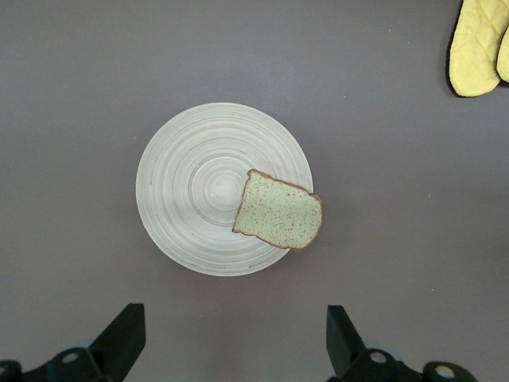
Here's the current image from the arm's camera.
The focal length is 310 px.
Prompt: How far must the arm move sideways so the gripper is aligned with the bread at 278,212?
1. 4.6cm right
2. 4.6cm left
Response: 1.

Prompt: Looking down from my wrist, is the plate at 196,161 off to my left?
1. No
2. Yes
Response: 2.

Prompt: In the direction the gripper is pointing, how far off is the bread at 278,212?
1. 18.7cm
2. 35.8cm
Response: 2.

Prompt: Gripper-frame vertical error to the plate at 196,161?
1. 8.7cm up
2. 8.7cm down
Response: 1.

